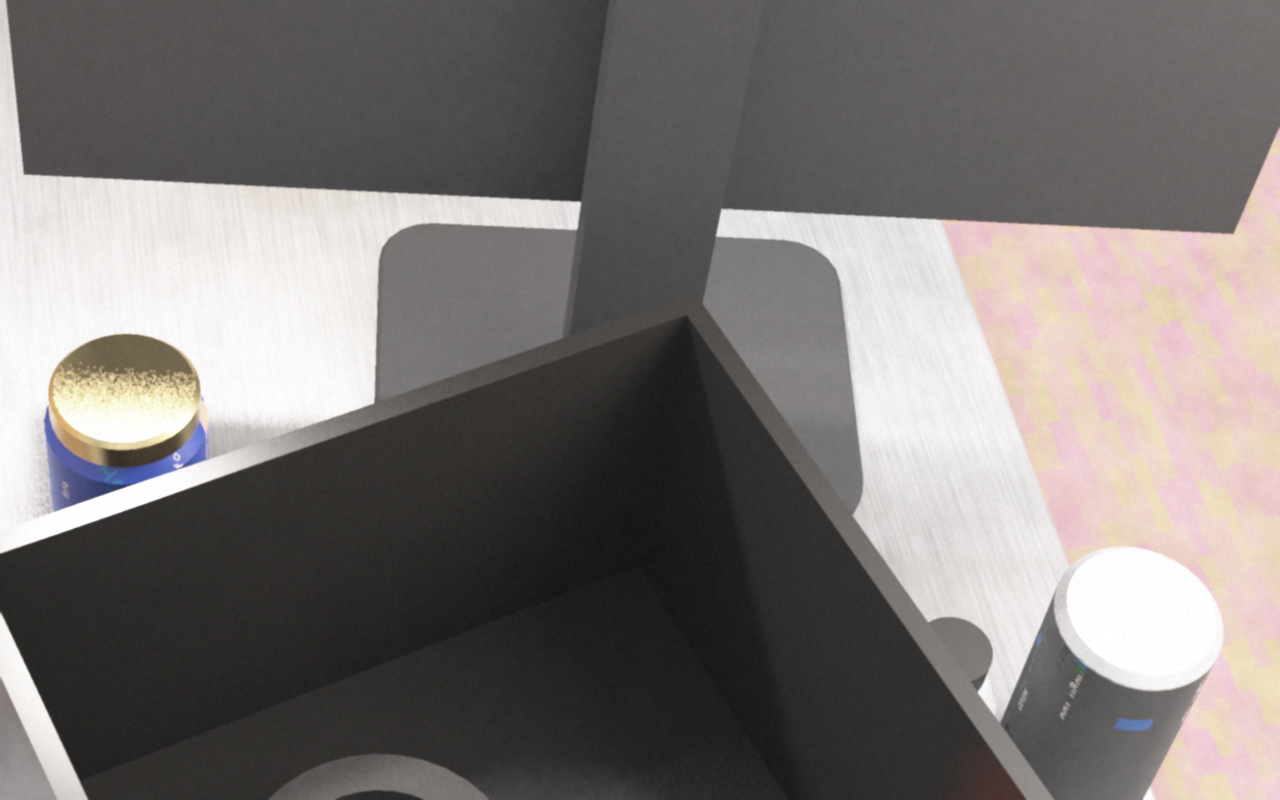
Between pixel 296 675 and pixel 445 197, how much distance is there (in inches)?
11.64

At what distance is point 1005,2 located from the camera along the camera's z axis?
1.014 m

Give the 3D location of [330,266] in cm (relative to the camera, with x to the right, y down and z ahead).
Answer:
(-14.6, -6.3, 121.6)

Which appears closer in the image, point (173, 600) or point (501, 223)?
point (173, 600)

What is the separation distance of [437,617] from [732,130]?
23.6 cm

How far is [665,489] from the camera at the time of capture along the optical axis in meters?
1.068

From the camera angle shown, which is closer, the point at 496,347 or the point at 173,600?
the point at 173,600

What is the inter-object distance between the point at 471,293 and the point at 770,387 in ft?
0.479

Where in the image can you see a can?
(1113, 674)

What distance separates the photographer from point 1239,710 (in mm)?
2166

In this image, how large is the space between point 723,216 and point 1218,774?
1.041m

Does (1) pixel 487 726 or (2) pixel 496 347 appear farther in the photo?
(2) pixel 496 347

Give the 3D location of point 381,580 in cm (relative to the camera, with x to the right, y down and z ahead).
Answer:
(-10.3, 7.2, 102.7)

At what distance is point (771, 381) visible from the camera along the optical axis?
1189 mm

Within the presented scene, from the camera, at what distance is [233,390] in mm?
1162

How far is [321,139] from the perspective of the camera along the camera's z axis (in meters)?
1.058

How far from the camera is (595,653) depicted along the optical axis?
1.092 meters

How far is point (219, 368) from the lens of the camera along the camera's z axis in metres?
1.169
